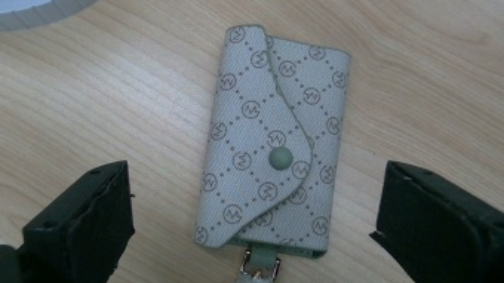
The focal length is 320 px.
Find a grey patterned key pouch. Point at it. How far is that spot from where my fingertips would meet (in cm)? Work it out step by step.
Where the fingertips would meet: pixel (253, 175), depth ≈ 11.2 cm
Grey patterned key pouch: pixel (273, 147), depth ≈ 14.6 cm
Forward = object depth − fingertip depth = 14.6 − 11.2 = 3.4 cm
Right of the fingertips ≈ 1.2 cm
Down from the fingertips ≈ -1.1 cm
Distance = √(forward² + right² + down²) = √(3.4² + 1.2² + (-1.1)²) = 3.8 cm
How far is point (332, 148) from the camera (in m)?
0.15
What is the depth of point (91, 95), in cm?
17.0
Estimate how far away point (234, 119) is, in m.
0.15
